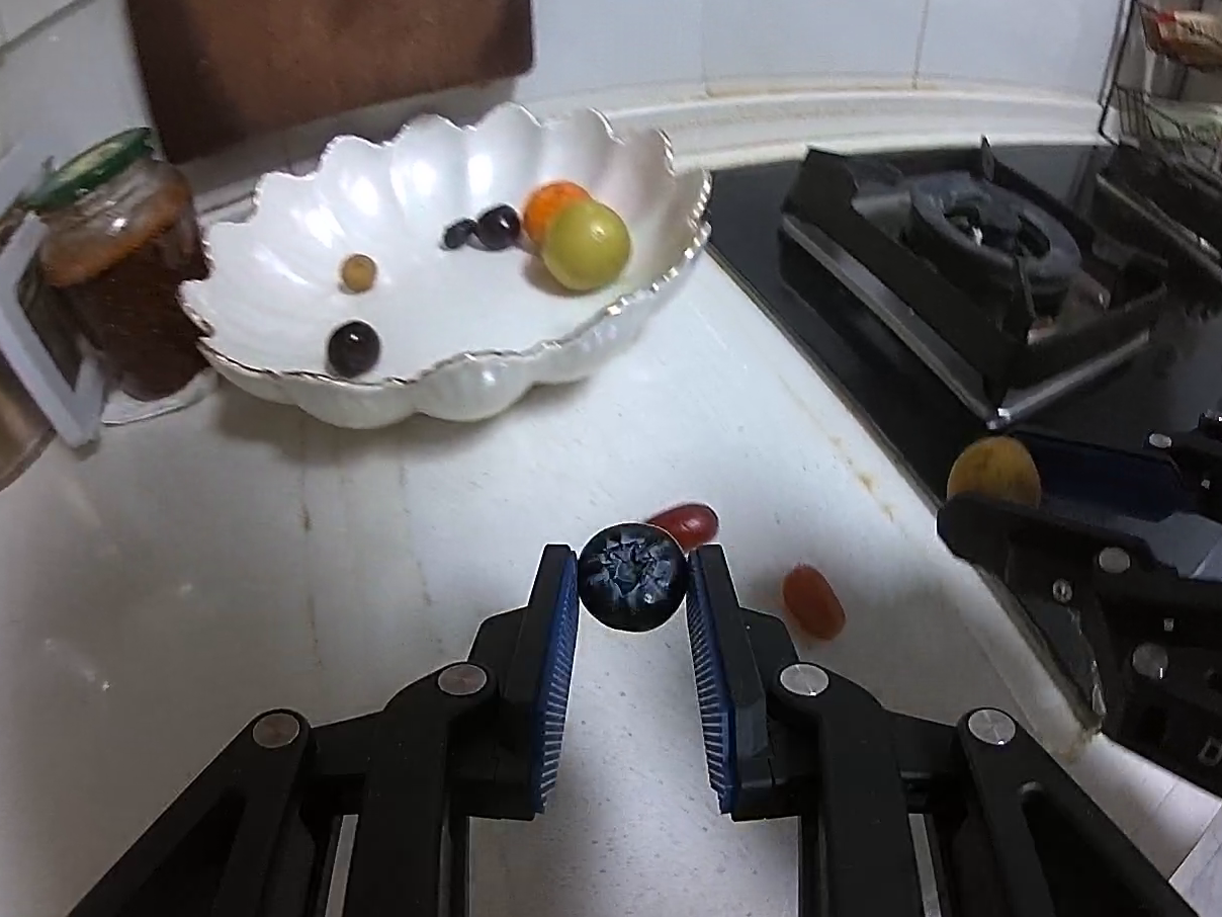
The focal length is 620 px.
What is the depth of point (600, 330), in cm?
23.4
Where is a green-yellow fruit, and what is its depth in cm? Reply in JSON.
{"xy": [586, 244], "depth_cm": 31.3}
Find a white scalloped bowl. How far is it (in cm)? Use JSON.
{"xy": [437, 386], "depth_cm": 21.6}
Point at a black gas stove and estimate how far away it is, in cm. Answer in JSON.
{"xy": [993, 244], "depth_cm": 32.6}
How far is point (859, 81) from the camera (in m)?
0.520
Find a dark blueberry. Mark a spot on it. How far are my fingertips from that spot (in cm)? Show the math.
Where the fingertips would meet: pixel (629, 566), depth ~ 13.1 cm
Dark blueberry: pixel (634, 590), depth ~ 11.4 cm
Ahead = object depth - fingertip depth = 11.4 - 13.1 = -1.7 cm
Right of the fingertips ~ 0.1 cm
Down from the fingertips ~ 0.0 cm
Total distance = sqrt(ahead**2 + right**2 + down**2) = sqrt((-1.7)**2 + 0.1**2 + 0.0**2) = 1.7 cm
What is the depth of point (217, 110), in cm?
30.7
